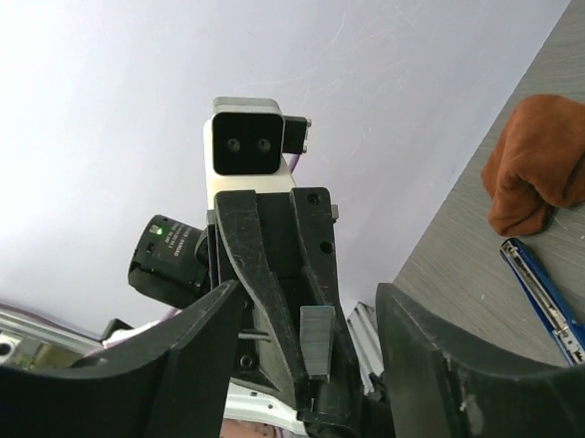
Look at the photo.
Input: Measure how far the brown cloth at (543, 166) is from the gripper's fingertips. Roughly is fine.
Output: 37 cm
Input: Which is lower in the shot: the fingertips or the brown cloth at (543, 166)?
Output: the fingertips
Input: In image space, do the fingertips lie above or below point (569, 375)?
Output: above
